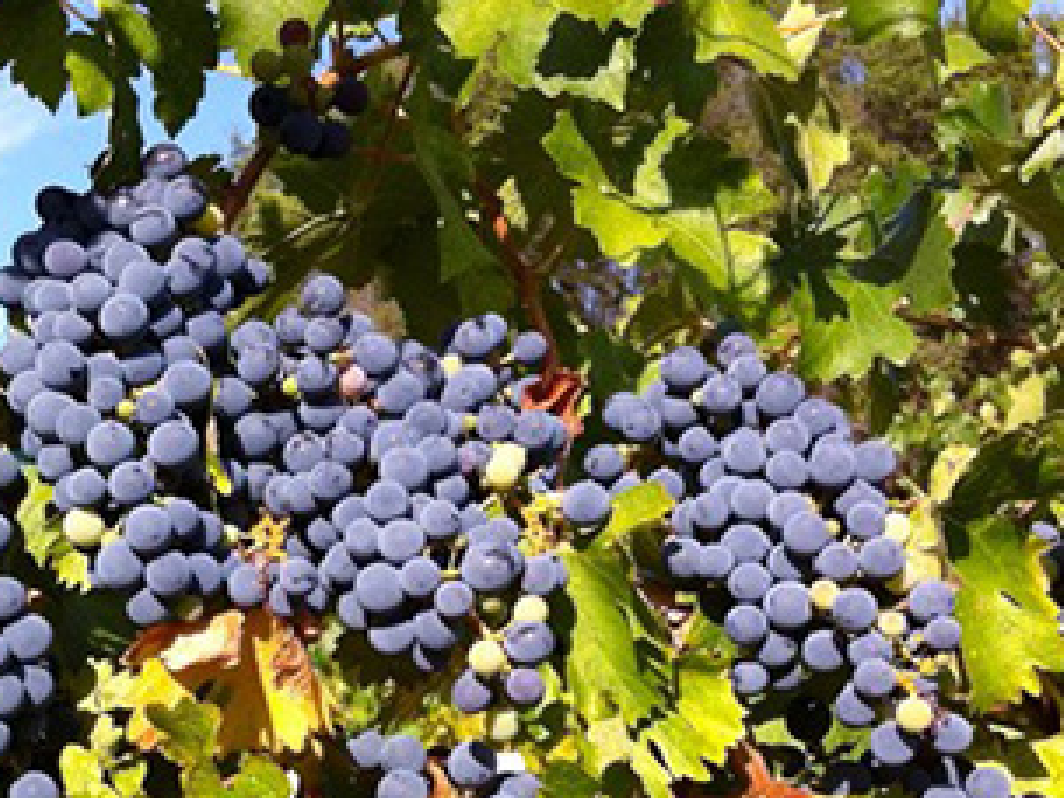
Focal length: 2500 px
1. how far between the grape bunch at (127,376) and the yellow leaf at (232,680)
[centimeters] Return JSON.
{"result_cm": 11.0}
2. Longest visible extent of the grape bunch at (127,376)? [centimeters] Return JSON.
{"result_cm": 15.8}
